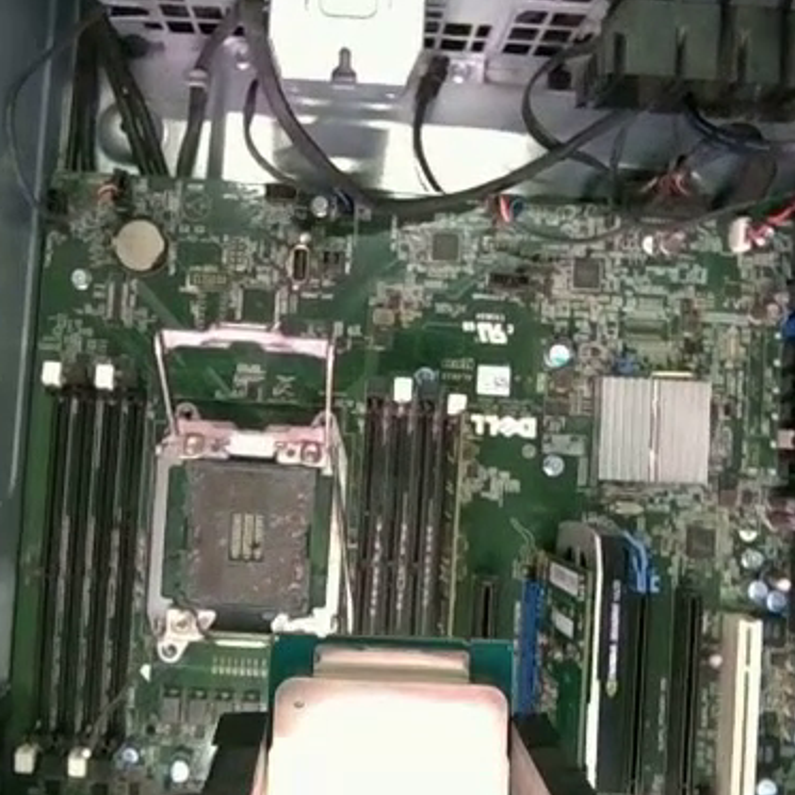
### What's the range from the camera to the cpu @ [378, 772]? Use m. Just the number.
0.149

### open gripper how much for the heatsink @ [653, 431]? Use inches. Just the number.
1.8

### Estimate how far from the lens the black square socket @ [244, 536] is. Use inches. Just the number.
13.2

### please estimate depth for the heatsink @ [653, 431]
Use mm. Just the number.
333

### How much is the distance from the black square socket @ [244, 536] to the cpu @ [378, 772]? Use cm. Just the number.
19.2

